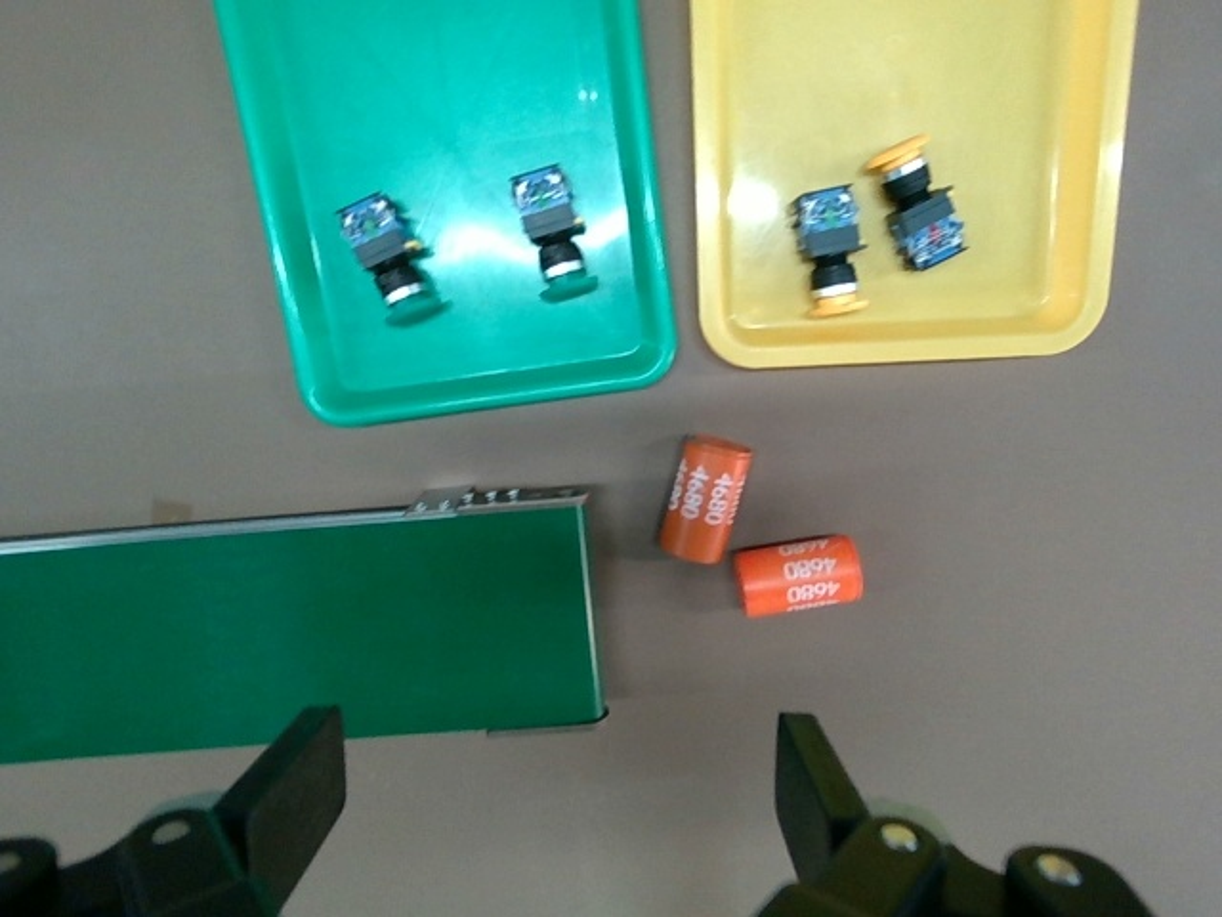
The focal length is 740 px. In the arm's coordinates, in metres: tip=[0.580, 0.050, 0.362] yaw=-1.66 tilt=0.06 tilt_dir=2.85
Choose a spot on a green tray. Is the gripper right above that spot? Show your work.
Green tray: at (422, 104)
Spot straight below the gripper: (601, 454)
Error right in the picture: about -0.112 m
Error up in the picture: about 0.235 m
Picture right, in the arm's axes = (cos(yaw), sin(yaw)) = (cos(-1.66), sin(-1.66)) = (-0.089, -0.996)
Picture up, in the arm's axes = (-sin(yaw), cos(yaw)) = (0.996, -0.089)
Move = error right * picture right + error up * picture up = -0.112 * (-0.089, -0.996) + 0.235 * (0.996, -0.089) = (0.244, 0.091) m
Target = tip + move = (0.580, 0.050) + (0.244, 0.091) = (0.824, 0.141) m
Distance to move = sqrt(0.244^2 + 0.091^2) = 0.260 m
Lined up (within 0.02 m)? 0.260 >= 0.02, so no
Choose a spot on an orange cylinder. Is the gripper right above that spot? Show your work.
Orange cylinder: at (715, 467)
Spot straight below the gripper: (601, 454)
Error right in the picture: about 0.077 m
Error up in the picture: about -0.003 m
Picture right, in the arm's axes = (cos(yaw), sin(yaw)) = (cos(-1.66), sin(-1.66)) = (-0.089, -0.996)
Picture up, in the arm's axes = (-sin(yaw), cos(yaw)) = (0.996, -0.089)
Move = error right * picture right + error up * picture up = 0.077 * (-0.089, -0.996) + (-0.003) * (0.996, -0.089) = (-0.010, -0.076) m
Target = tip + move = (0.580, 0.050) + (-0.010, -0.076) = (0.570, -0.026) m
Distance to move = sqrt((-0.010)^2 + (-0.076)^2) = 0.077 m
Lined up (within 0.02 m)? 0.077 >= 0.02, so no
